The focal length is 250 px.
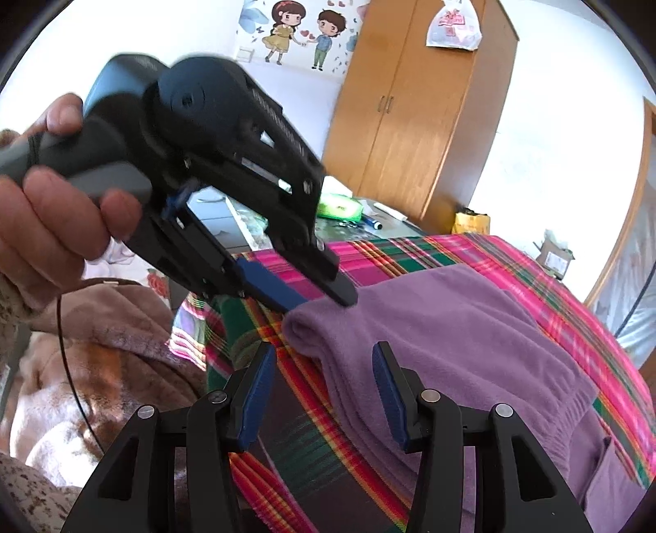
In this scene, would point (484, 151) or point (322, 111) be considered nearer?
point (484, 151)

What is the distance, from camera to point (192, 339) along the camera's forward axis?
0.883ft

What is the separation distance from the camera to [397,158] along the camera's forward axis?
1113mm

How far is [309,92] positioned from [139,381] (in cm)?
160.3

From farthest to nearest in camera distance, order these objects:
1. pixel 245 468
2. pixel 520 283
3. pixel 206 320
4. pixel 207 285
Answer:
pixel 520 283, pixel 206 320, pixel 207 285, pixel 245 468

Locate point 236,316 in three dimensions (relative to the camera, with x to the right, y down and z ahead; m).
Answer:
(-0.062, 0.023, 0.163)

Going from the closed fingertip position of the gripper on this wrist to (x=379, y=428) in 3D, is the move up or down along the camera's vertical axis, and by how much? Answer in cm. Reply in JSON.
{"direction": "down", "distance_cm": 3.0}

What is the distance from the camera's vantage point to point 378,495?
0.084 meters

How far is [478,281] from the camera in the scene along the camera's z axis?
217 mm

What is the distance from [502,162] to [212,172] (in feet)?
5.478

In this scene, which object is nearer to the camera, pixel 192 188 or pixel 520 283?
pixel 192 188

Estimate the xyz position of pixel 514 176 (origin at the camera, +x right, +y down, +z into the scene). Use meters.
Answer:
(1.109, -0.624, 1.105)

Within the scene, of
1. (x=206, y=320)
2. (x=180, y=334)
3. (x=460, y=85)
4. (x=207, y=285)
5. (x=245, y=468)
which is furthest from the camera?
(x=460, y=85)

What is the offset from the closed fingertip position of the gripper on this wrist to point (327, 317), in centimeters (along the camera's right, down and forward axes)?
(-0.1, -1.7, 0.6)

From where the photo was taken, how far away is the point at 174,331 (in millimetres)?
284

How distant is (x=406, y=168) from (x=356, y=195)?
35.1 cm

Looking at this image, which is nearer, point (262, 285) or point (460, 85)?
point (262, 285)

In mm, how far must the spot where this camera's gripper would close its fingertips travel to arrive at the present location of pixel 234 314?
75

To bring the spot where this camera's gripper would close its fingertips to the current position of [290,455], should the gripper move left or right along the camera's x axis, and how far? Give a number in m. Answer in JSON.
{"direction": "left", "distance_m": 0.019}

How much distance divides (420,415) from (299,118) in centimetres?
162.1

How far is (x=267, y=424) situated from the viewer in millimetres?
111

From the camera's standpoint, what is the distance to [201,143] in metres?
0.085

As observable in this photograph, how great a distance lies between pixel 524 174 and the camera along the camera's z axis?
1.046 meters

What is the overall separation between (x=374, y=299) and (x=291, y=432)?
0.340 feet

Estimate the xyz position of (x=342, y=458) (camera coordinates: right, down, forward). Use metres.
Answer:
(0.007, 0.083, 0.098)

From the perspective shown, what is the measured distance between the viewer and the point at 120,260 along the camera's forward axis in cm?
55.6

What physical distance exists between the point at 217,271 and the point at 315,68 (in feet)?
5.263
